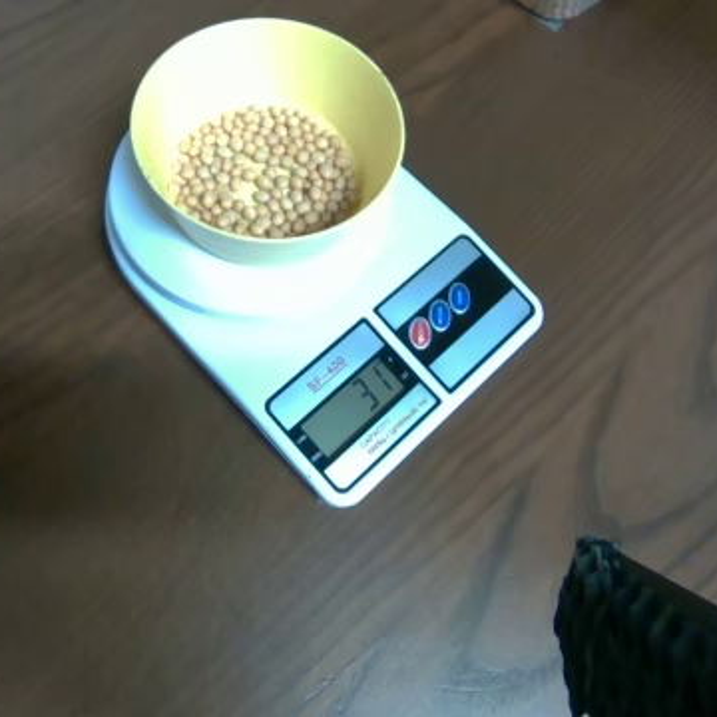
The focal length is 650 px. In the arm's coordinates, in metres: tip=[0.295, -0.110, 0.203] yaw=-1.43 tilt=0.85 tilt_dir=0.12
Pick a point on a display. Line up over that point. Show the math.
Display: pixel (367, 395)
Going straight down, the gripper lands at: (252, 612)
Offset right in the picture ≈ 0.053 m
Offset up in the picture ≈ 0.096 m
Picture right, in the arm's axes = (cos(yaw), sin(yaw)) = (cos(-1.43), sin(-1.43)) = (0.140, -0.990)
Picture up, in the arm's axes = (-sin(yaw), cos(yaw)) = (0.990, 0.140)
Move = offset right × picture right + offset up × picture up = 0.053 × (0.140, -0.990) + 0.096 × (0.990, 0.140) = (0.102, -0.039) m
Goal = tip + move = (0.295, -0.110) + (0.102, -0.039) = (0.397, -0.149) m
Length of the move = √(0.102² + (-0.039)²) = 0.109 m
Already lined up (within 0.02 m)? 0.109 ≥ 0.02, so no
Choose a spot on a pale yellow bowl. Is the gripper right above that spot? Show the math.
Pale yellow bowl: pixel (261, 60)
Going straight down, the gripper lands at: (252, 612)
Offset right in the picture ≈ 0.001 m
Offset up in the picture ≈ 0.247 m
Picture right, in the arm's axes = (cos(yaw), sin(yaw)) = (cos(-1.43), sin(-1.43)) = (0.140, -0.990)
Picture up, in the arm's axes = (-sin(yaw), cos(yaw)) = (0.990, 0.140)
Move = offset right × picture right + offset up × picture up = 0.001 × (0.140, -0.990) + 0.247 × (0.990, 0.140) = (0.245, 0.034) m
Goal = tip + move = (0.295, -0.110) + (0.245, 0.034) = (0.540, -0.076) m
Length of the move = √(0.245² + 0.034²) = 0.247 m
Lined up (within 0.02 m)? 0.247 ≥ 0.02, so no
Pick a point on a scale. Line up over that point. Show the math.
Scale: pixel (349, 341)
Going straight down, the gripper lands at: (252, 612)
Offset right in the picture ≈ 0.044 m
Offset up in the picture ≈ 0.121 m
Picture right, in the arm's axes = (cos(yaw), sin(yaw)) = (cos(-1.43), sin(-1.43)) = (0.140, -0.990)
Picture up, in the arm's axes = (-sin(yaw), cos(yaw)) = (0.990, 0.140)
Move = offset right × picture right + offset up × picture up = 0.044 × (0.140, -0.990) + 0.121 × (0.990, 0.140) = (0.126, -0.027) m
Goal = tip + move = (0.295, -0.110) + (0.126, -0.027) = (0.421, -0.137) m
Length of the move = √(0.126² + (-0.027)²) = 0.129 m
Already lined up (within 0.02 m)? 0.129 ≥ 0.02, so no
